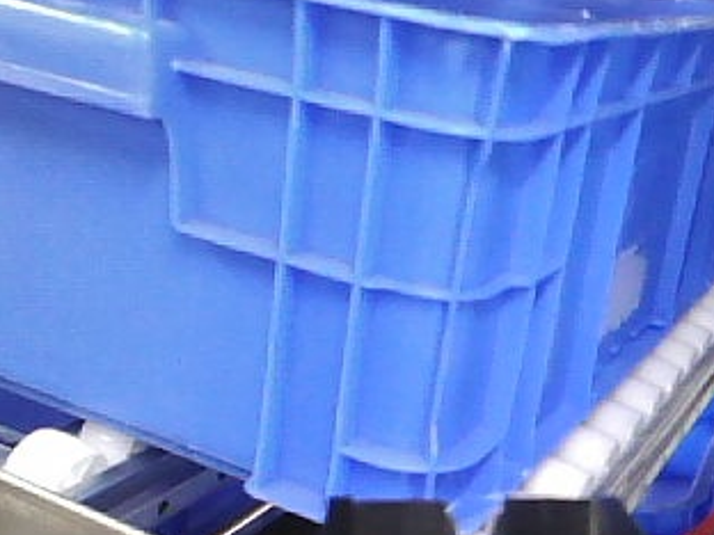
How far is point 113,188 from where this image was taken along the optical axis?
391 mm

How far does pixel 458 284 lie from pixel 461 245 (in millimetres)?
12

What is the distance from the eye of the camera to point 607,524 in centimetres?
10.7

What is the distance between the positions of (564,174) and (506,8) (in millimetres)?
353

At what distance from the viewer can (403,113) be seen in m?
0.327

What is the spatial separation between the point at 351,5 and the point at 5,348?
20.3cm

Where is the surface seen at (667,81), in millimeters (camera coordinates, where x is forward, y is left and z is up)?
(464, -129, 78)

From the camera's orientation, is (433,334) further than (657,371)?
No

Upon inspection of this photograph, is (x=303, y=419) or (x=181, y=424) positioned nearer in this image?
(x=303, y=419)

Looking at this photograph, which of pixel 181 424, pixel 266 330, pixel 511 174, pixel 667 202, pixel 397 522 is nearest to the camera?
pixel 397 522

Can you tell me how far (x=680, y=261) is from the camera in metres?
0.582

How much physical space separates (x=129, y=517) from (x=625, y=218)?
233 mm

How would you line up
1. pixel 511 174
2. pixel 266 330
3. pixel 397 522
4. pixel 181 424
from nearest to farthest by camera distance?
pixel 397 522, pixel 511 174, pixel 266 330, pixel 181 424

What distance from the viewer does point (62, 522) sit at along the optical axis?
1.121 ft

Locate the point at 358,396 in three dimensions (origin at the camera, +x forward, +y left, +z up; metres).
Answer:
(0.363, 0.000, -0.041)

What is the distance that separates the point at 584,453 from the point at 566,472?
0.023 meters

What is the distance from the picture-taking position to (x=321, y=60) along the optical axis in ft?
1.105

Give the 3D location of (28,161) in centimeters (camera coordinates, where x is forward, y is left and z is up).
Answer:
(40.7, 11.2, 3.7)

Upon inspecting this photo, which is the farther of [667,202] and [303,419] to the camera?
[667,202]

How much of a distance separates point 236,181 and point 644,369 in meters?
0.275

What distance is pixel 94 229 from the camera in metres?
0.401

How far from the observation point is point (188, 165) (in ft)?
1.215

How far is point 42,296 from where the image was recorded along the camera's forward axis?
16.62 inches
